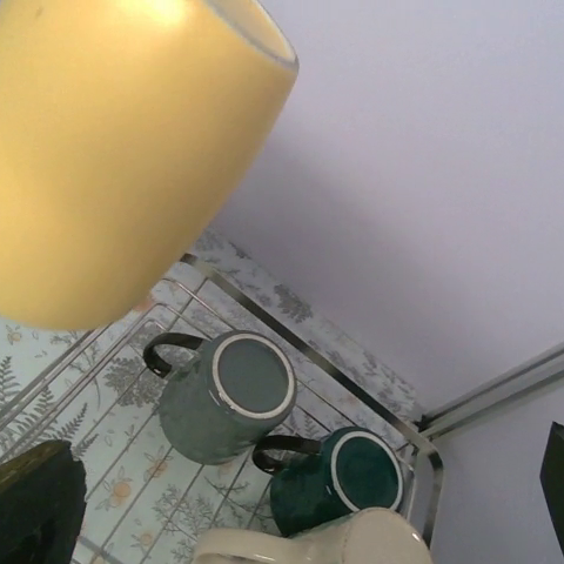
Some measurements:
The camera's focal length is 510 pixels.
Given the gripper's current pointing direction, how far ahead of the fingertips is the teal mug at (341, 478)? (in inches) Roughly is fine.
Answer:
8 in
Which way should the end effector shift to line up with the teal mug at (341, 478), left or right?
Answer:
right
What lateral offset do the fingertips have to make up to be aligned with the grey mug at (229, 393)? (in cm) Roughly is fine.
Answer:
7 cm to the left
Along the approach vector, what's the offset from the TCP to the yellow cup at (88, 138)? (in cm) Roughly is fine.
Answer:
5 cm
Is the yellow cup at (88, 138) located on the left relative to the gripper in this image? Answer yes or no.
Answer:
yes
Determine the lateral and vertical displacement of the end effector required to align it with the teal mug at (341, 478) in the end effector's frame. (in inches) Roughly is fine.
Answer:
1 in to the right, then 9 in down
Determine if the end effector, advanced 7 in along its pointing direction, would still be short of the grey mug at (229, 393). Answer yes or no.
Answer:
yes
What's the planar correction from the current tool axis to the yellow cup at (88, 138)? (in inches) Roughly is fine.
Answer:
2 in to the left, then 2 in up
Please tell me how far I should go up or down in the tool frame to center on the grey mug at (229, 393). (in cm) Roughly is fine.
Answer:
16 cm down
